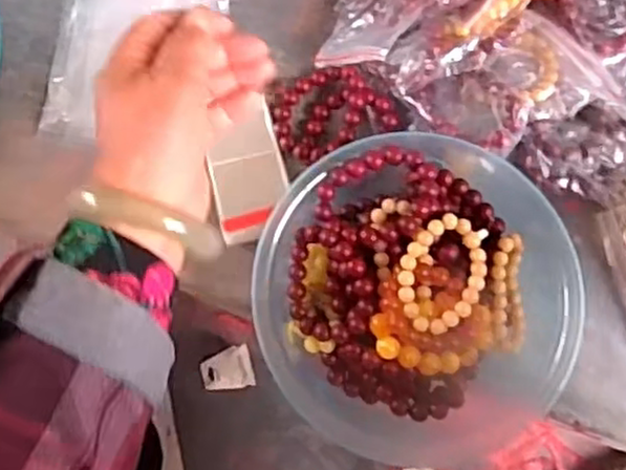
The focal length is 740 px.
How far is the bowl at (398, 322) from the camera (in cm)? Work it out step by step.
Edge pixels: (417, 133), (417, 467)
Physical size ≈ 25.5 cm
Size in the image = 467 - 133 = 334 px
Distance = focal length · physical size / size in the image = 740 · 25.5 / 334 = 56.5 cm
